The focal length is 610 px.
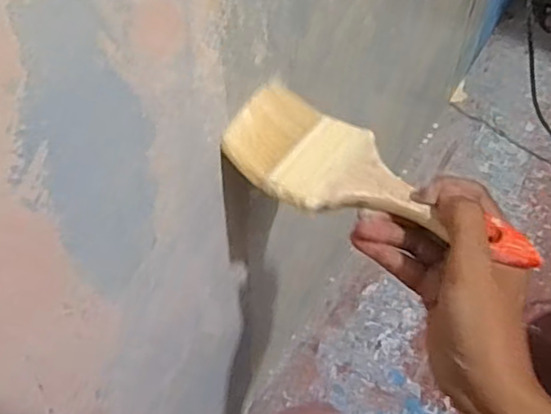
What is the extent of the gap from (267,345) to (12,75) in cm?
56.3

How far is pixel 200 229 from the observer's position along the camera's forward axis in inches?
16.84

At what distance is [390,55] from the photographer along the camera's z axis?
659 millimetres

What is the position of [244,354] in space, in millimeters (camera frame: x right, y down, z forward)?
(-34, 160, 663)

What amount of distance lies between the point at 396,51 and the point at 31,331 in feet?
1.66

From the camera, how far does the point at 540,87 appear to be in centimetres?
109.9

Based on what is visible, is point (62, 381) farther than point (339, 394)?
No

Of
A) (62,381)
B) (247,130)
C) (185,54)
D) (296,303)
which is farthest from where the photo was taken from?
(296,303)

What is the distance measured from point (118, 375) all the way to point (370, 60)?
15.13 inches

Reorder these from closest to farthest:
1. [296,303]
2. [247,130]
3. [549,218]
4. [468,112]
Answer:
[247,130] → [296,303] → [549,218] → [468,112]

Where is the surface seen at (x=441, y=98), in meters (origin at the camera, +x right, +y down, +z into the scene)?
(0.275, -0.179, 1.007)

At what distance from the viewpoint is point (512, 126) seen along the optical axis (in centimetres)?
104.0

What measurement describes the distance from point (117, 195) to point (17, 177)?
75mm

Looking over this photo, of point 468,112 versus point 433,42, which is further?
point 468,112

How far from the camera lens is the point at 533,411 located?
315 millimetres

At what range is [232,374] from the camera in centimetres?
66.0

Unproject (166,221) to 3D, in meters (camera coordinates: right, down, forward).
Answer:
(-0.068, 0.009, 0.378)

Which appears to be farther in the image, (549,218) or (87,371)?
(549,218)

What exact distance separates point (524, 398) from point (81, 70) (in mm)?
266

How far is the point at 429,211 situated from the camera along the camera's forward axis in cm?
35.7

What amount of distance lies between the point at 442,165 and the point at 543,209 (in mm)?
165

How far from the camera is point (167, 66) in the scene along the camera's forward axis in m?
0.30

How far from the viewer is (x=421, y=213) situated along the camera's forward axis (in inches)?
14.17
